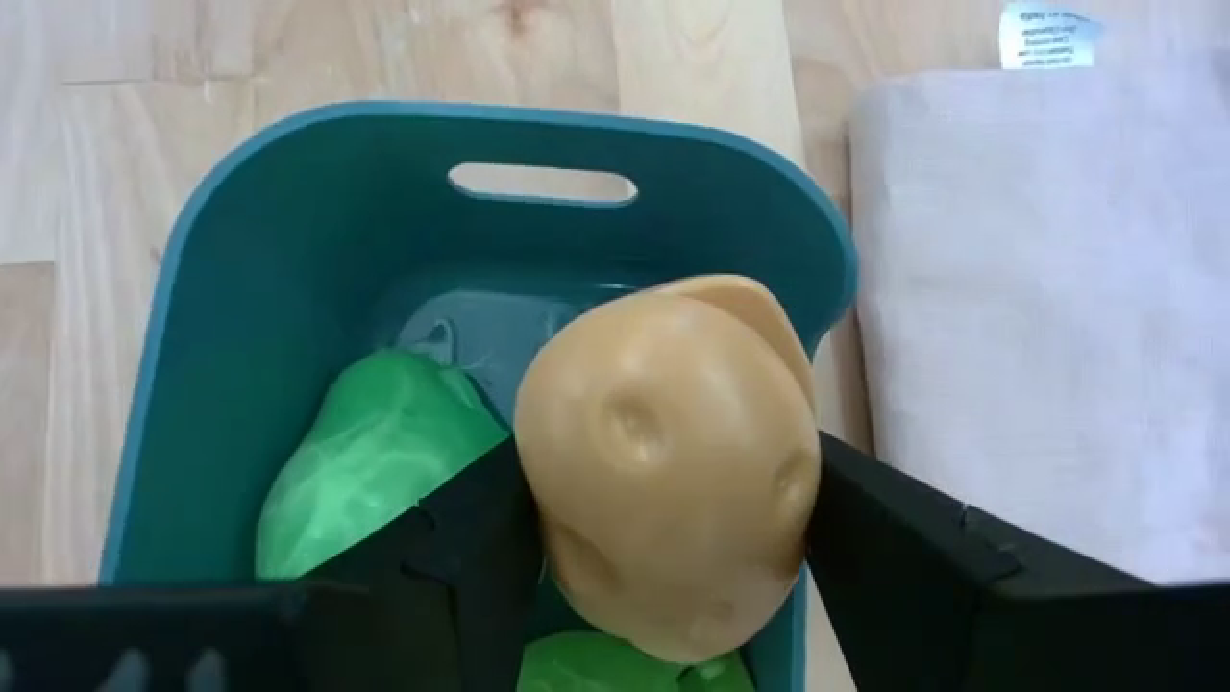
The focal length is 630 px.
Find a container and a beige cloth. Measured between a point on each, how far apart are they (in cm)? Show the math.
Container: at (339, 256), depth ≈ 12.1 cm
Beige cloth: at (1044, 175), depth ≈ 13.8 cm
Difference in the image plane ≈ 15.1 cm
Depth difference = 13.8 - 12.1 = 1.7 cm
Total distance = √(difference in the image plane² + depth difference²) = √(15.1² + 1.7²) = 15.2 cm
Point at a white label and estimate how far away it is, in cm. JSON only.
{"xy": [1048, 37], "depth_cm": 14.5}
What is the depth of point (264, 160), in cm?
9.4
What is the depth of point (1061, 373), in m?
0.133
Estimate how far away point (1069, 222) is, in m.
0.137
